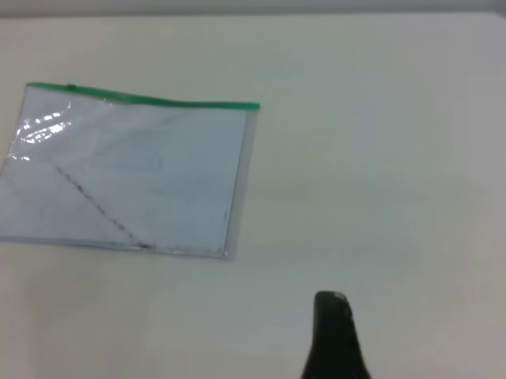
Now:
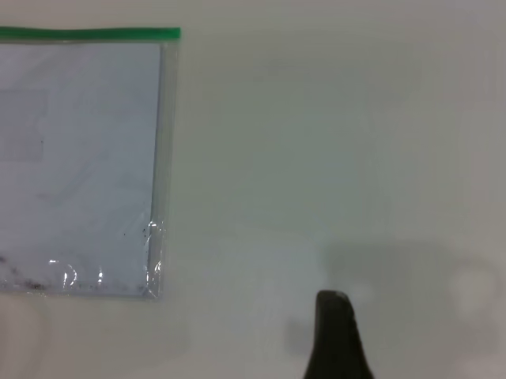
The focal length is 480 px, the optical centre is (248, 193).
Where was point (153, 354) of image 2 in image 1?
[224, 296]
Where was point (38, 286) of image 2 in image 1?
[146, 246]
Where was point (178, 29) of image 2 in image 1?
[258, 104]
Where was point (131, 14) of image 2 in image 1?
[229, 94]
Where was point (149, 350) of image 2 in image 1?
[222, 293]
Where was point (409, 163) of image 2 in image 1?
[413, 185]
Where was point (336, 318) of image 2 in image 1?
on the gripper
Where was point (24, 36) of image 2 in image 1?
[157, 102]
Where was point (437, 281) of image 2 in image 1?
[437, 259]
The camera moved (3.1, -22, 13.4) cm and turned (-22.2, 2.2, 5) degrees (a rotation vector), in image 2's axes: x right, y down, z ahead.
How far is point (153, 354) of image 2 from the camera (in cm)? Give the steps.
Same point in image 1: (224, 296)
Lens distortion: small
Corrected for the turn = (224, 296) rotated by (22.2, -2.2, -5) degrees = (206, 110)
Disparity in y = 110 − 354 = -244 px
Pixels from centre = 110 − 193 = -83 px
Depth = (focal length × move down − pixels from centre × move ahead) ÷ disparity = (480 × (-22) − (-83) × 13.4) ÷ (-244) = (-10560 − (-1112.2)) ÷ (-244) = -9447.8 ÷ (-244) = 38.7 cm
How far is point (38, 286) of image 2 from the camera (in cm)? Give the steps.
Same point in image 1: (146, 246)
Lens distortion: small
Corrected for the turn = (146, 246) rotated by (22.2, -2.2, -5) degrees = (120, 66)
Disparity in y = 66 − 286 = -220 px
Pixels from centre = 66 − 193 = -127 px
Depth = (focal length × move down − pixels from centre × move ahead) ÷ disparity = (480 × (-22) − (-127) × 13.4) ÷ (-220) = (-10560 − (-1701.8)) ÷ (-220) = -8858.2 ÷ (-220) = 40.3 cm
